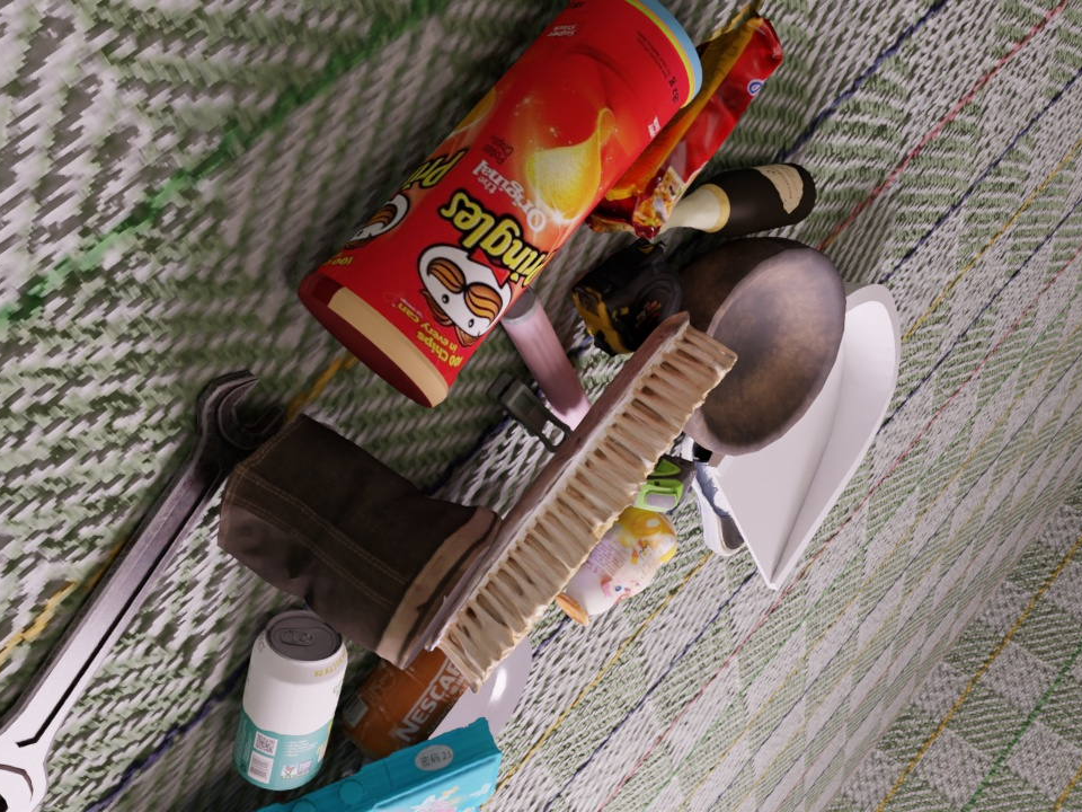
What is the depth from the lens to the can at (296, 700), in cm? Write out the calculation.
Edges: (310, 611), (268, 790)
True span across the view ≈ 10.9 cm
Apparent span = √((310 − 268)² + (790 − 611)²) = 184 px
Focal length ≈ 1030 px
Depth = focal length × true span / apparent span = 1030 × 10.9 / 184 = 61.0 cm
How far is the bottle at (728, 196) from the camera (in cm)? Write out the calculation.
Edges: (664, 217), (816, 191)
True span across the view ≈ 10.4 cm
Apparent span = √((816 − 664)² + (217 − 191)²) = 154 px
Depth = focal length × true span / apparent span = 1030 × 10.4 / 154 = 69.6 cm
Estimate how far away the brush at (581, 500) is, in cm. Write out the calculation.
Edges: (705, 333), (449, 660)
True span across the view ≈ 26.1 cm
Apparent span = √((705 − 449)² + (660 − 333)²) = 415 px
Depth = focal length × true span / apparent span = 1030 × 26.1 / 415 = 64.8 cm
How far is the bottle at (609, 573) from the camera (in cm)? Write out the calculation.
Edges: (664, 514), (577, 622)
True span across the view ≈ 11.2 cm
Apparent span = √((664 − 577)² + (622 − 514)²) = 139 px
Depth = focal length × true span / apparent span = 1030 × 11.2 / 139 = 83.0 cm
